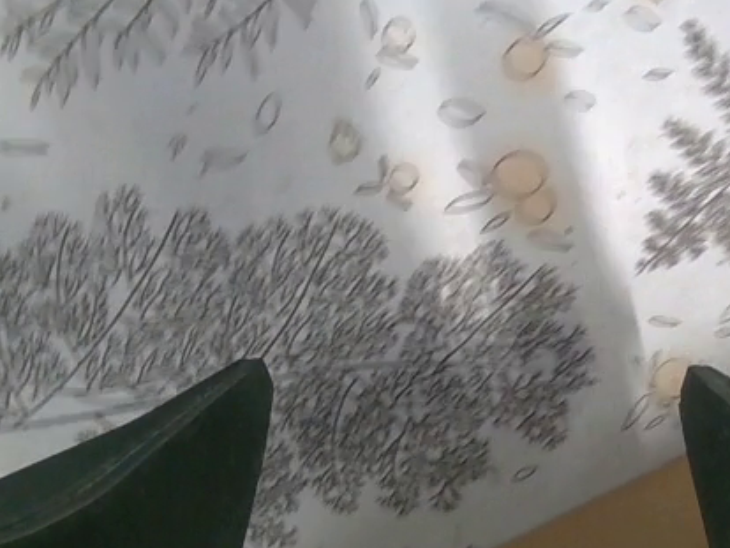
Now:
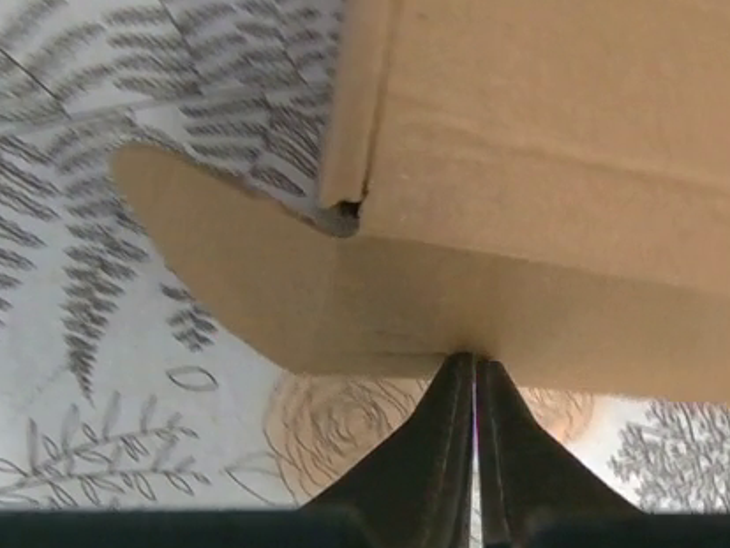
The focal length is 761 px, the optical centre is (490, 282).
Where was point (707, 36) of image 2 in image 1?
out of view
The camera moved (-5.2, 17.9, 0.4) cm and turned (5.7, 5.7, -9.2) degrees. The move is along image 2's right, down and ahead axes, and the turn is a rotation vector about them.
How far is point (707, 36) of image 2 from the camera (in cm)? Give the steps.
Same point in image 1: out of view, so can't triangulate
Depth ~ 14.7 cm
